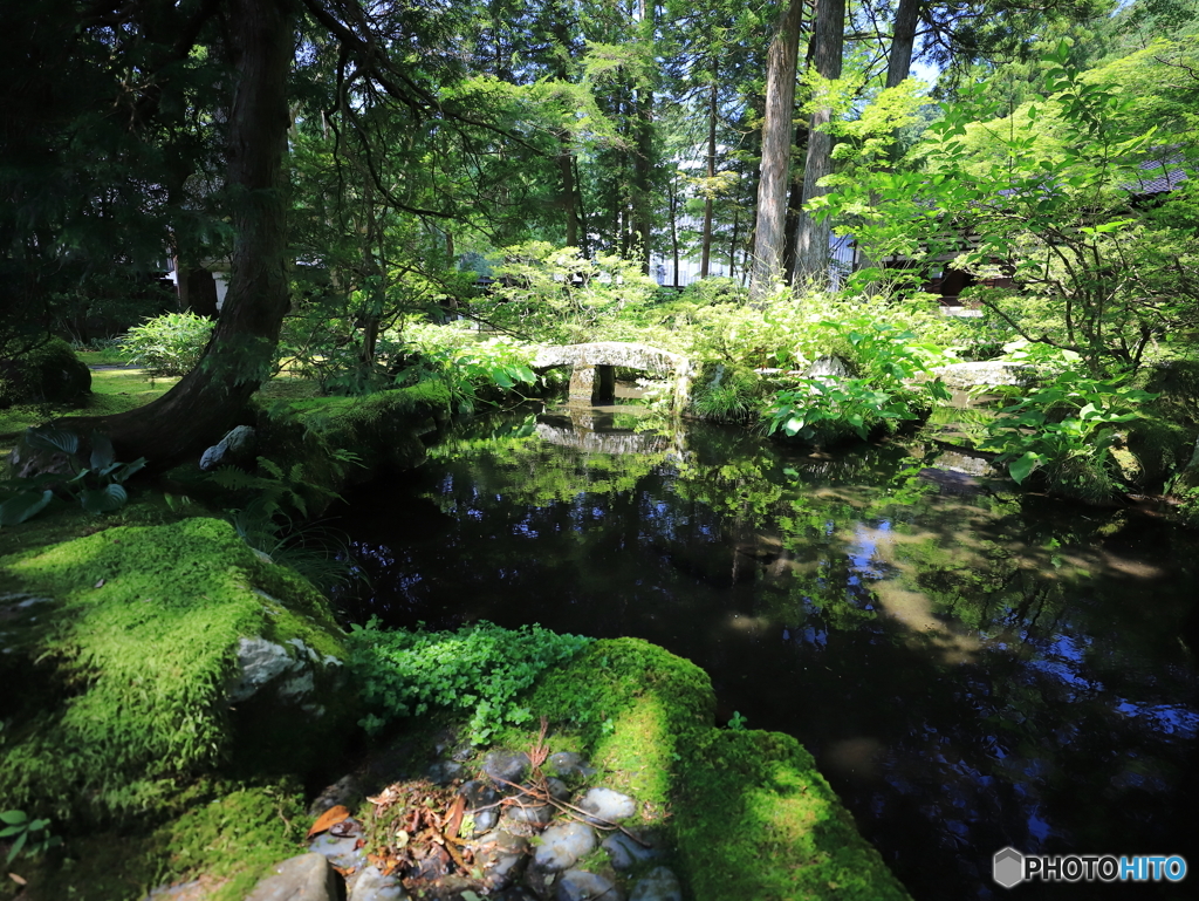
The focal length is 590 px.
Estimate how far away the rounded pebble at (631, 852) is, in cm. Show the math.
Endpoints: (613, 866), (659, 849)
Real span ≈ 14.0 cm
Apparent span = √((659 − 613)² + (866 − 849)²) = 49 px
Distance from the camera = focal length × real span ÷ apparent span = 590 × 14.0 ÷ 49 = 168.6 cm
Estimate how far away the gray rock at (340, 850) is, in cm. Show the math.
Endpoints: (309, 848), (364, 856)
Real span ≈ 16.1 cm
Apparent span = √((364 − 309)² + (856 − 848)²) = 56 px
Distance from the camera = focal length × real span ÷ apparent span = 590 × 16.1 ÷ 56 = 169.6 cm
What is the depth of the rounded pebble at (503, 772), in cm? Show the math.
Endpoints: (482, 766), (530, 766)
Real span ≈ 16.1 cm
Apparent span = 530 − 482 = 48 px
Distance from the camera = focal length × real span ÷ apparent span = 590 × 16.1 ÷ 48 = 197.9 cm
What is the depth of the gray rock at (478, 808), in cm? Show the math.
Endpoints: (475, 780), (475, 837)
Real span ≈ 18.0 cm
Apparent span = 837 − 780 = 57 px
Distance from the camera = focal length × real span ÷ apparent span = 590 × 18.0 ÷ 57 = 186.3 cm
